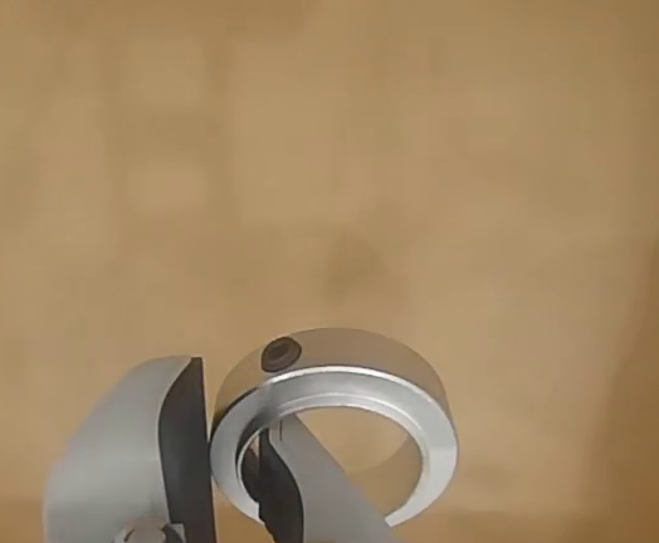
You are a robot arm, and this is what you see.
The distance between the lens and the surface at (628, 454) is 19.3 cm.
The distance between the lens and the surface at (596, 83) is 16.1 cm.
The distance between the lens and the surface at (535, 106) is 16.3 cm.
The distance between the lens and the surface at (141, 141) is 16.3 cm.
